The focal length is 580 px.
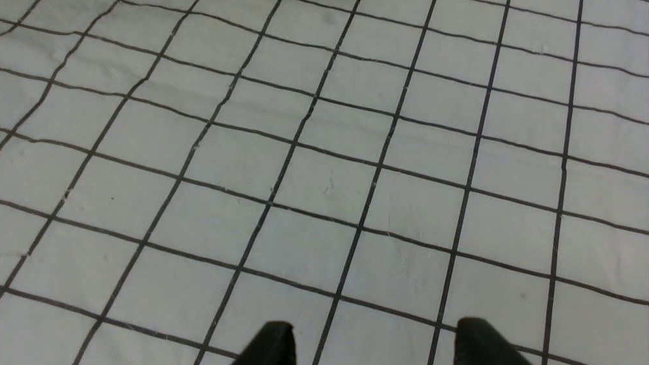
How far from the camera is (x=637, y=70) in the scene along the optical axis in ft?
1.212

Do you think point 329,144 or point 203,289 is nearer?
point 203,289

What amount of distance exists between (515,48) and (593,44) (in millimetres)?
53

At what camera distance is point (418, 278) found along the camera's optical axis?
0.921 feet

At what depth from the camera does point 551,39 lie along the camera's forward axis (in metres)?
0.385

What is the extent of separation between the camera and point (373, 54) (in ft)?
1.220

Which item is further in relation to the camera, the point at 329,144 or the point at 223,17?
the point at 223,17

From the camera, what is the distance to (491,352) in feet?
0.312

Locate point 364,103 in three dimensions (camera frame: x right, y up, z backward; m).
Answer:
(0.024, 0.046, -0.347)

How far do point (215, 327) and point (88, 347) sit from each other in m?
0.054

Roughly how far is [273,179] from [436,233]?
3.55 inches

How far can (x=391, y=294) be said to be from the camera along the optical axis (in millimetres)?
276

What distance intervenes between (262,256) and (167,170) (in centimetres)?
7.3

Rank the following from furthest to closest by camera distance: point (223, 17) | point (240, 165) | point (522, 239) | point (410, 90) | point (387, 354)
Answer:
point (223, 17) → point (410, 90) → point (240, 165) → point (522, 239) → point (387, 354)

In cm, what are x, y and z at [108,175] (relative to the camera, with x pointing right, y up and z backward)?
(-11.2, 0.3, -31.2)

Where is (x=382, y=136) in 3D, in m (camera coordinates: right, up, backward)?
(0.033, 0.026, -0.333)

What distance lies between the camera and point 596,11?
40.3 cm

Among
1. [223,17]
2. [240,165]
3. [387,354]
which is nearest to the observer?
[387,354]

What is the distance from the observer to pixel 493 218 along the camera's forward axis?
302 millimetres

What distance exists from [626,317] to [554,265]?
0.131ft

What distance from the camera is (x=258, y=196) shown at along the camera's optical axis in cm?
30.7

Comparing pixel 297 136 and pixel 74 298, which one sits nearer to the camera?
pixel 74 298
